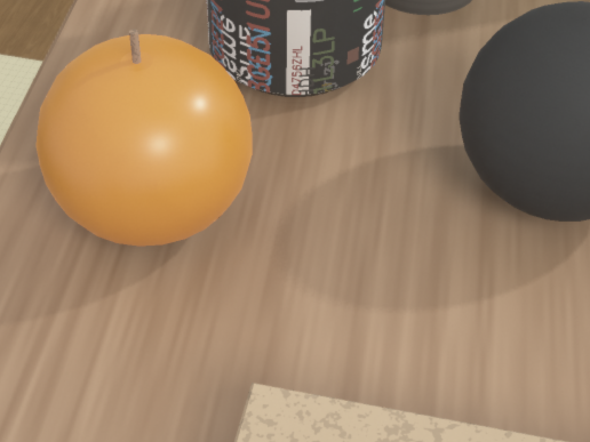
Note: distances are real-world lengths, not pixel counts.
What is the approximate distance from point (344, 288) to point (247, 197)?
0.163 ft

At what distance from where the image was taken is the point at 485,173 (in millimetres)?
333

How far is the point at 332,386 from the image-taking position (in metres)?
0.307

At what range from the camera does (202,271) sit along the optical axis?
0.336 meters

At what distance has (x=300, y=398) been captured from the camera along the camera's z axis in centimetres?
27.4

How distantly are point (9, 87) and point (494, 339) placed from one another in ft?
2.511

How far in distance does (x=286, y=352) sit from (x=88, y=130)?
0.084m

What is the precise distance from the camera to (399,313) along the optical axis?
12.83 inches

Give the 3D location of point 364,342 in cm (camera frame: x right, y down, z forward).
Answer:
(2.0, 3.5, 31.8)

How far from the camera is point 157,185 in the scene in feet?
1.002

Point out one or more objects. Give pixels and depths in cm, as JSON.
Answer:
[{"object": "ball", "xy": [573, 111], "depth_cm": 30.7}]

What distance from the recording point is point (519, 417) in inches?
11.84

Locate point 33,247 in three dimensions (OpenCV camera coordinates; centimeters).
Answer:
(-8.2, 0.8, 34.2)

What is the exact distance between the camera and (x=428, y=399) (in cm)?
30.4
